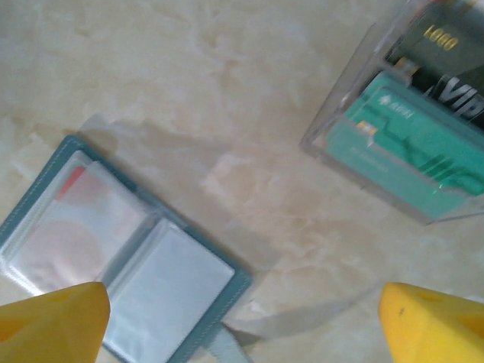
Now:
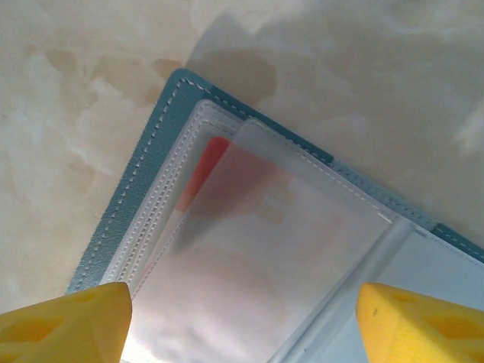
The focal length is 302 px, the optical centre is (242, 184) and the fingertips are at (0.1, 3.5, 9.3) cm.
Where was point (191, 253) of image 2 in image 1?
[57, 222]
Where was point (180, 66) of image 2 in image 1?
[71, 133]
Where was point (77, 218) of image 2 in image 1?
[8, 199]
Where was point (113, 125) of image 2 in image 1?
[36, 155]
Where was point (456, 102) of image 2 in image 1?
[201, 167]
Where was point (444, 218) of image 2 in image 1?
[195, 226]
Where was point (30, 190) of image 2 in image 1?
out of view
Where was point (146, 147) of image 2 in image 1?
[48, 168]
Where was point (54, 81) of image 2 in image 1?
[12, 130]
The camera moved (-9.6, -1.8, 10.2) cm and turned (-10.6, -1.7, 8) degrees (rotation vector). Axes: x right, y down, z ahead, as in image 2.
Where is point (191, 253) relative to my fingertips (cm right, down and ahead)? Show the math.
Same point in image 1: (57, 222)
Lens distortion: small
Without the rotation = (57, 222) rotated by (10.6, 1.7, -8) degrees = (74, 190)
Shift in x = 74 - 191 = -117 px
Pixels from centre = 74 - 242 = -168 px
Depth = (focal length * move right - pixels from centre * move ahead) / shift = (302 * (-9.6) - (-168) * 10.2) / (-117) = (-2899.2 - (-1713.6)) / (-117) = -1185.6 / (-117) = 10.1 cm
Right of the camera = (x - centre x) * depth / focal length = (191 - 242) * 10.1 / 302 = -1.7 cm
Down from the camera = (y - centre y) * depth / focal length = (253 - 184) * 10.1 / 302 = 2.3 cm
From the fingertips = (right, down, depth) - fingertips = (-1.7, 2.3, 10.1) - (0.1, 3.5, 9.3) = (-1.8, -1.2, 0.8) cm
Between the fingers? maybe
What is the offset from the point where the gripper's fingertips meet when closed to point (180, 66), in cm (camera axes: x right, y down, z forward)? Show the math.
Same point in image 1: (71, 133)
Lens distortion: small
Without the rotation = (71, 133) rotated by (10.6, 1.7, -8) degrees = (66, 100)
Shift in x = 66 - 180 = -114 px
Pixels from centre = 66 - 242 = -176 px
Depth = (focal length * move right - pixels from centre * move ahead) / shift = (302 * (-9.6) - (-176) * 10.2) / (-114) = (-2899.2 - (-1795.2)) / (-114) = -1104 / (-114) = 9.7 cm
Right of the camera = (x - centre x) * depth / focal length = (180 - 242) * 9.7 / 302 = -2.0 cm
Down from the camera = (y - centre y) * depth / focal length = (66 - 184) * 9.7 / 302 = -3.8 cm
From the fingertips = (right, down, depth) - fingertips = (-2.0, -3.8, 9.7) - (0.1, 3.5, 9.3) = (-2.1, -7.3, 0.4) cm
Between the fingers? no
